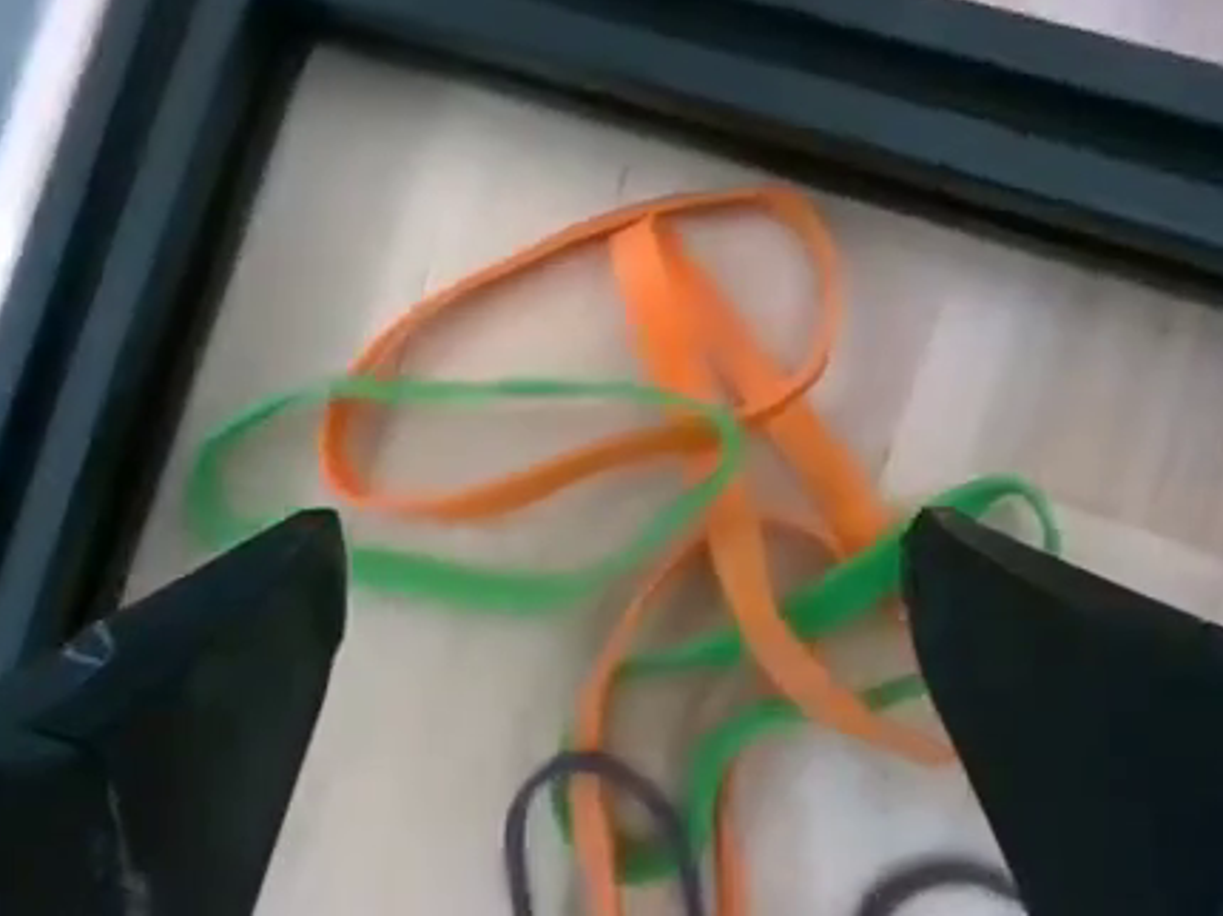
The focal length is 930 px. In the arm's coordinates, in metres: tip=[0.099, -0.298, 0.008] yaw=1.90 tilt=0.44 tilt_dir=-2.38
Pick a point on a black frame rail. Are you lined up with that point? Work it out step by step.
Black frame rail: at (843, 21)
Spot straight below the gripper: (655, 546)
Error right in the image ≈ 0.024 m
Error up in the image ≈ 0.064 m
Image right, in the arm's axes = (cos(yaw), sin(yaw)) = (cos(1.90), sin(1.90)) = (-0.323, 0.946)
Image up, in the arm's axes = (-sin(yaw), cos(yaw)) = (-0.946, -0.323)
Move = error right × image right + error up × image up = 0.024 × (-0.323, 0.946) + 0.064 × (-0.946, -0.323) = (-0.068, 0.002) m
Goal = tip + move = (0.099, -0.298) + (-0.068, 0.002) = (0.031, -0.296) m
Length of the move = √((-0.068)² + 0.002²) = 0.068 m
Lined up (within 0.02 m)? 0.068 ≥ 0.02, so no
